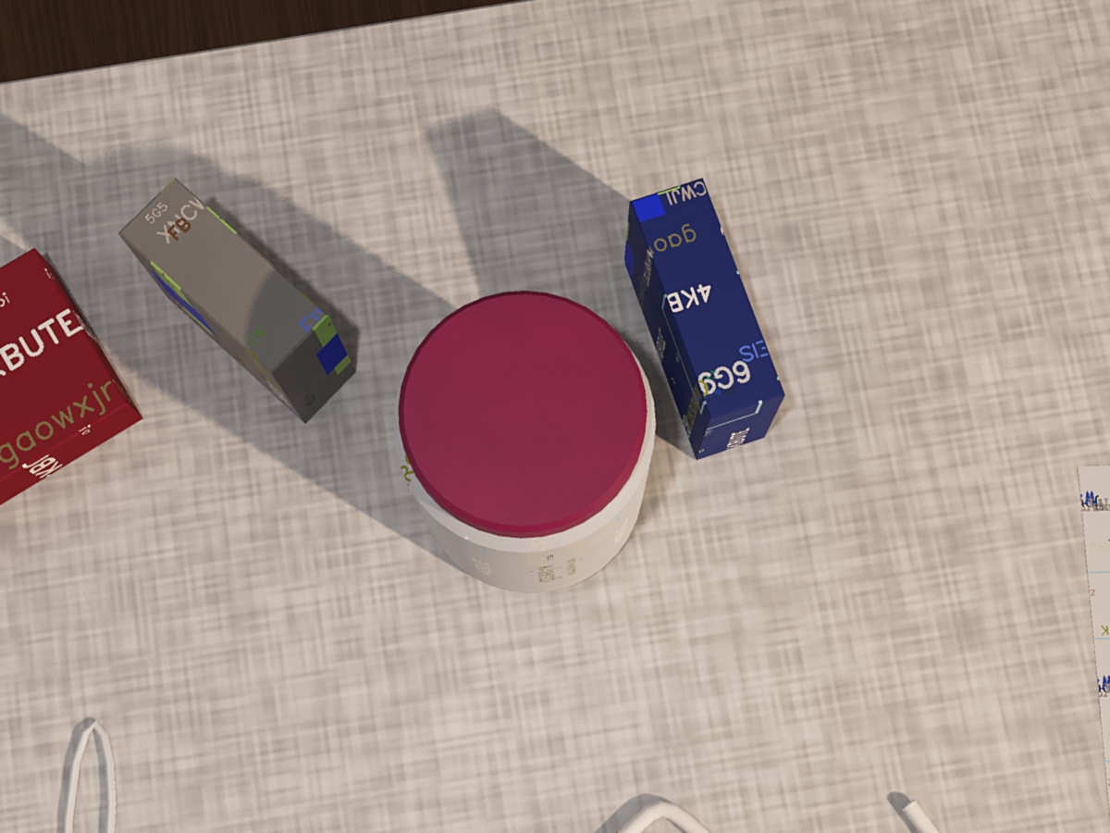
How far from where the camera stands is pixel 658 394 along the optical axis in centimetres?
68.7

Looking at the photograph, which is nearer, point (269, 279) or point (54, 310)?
point (269, 279)

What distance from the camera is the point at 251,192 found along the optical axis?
0.71 metres

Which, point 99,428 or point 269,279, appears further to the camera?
point 99,428

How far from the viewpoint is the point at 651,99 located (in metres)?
0.72

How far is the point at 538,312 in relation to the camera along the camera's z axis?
0.56 metres

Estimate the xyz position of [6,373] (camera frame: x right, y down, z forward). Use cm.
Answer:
(-21.6, -1.7, 66.6)

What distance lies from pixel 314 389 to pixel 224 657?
0.11m

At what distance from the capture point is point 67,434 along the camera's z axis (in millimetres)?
660

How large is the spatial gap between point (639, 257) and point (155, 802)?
28.1 centimetres

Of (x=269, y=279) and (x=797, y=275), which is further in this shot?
(x=797, y=275)

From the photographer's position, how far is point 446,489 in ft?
1.80

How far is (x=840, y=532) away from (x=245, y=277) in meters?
0.25

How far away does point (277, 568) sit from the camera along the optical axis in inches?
26.47

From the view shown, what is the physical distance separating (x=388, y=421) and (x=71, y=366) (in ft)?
0.41

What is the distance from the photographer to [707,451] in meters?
0.67

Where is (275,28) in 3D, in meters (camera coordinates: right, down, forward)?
(-0.282, -0.392, 1.705)
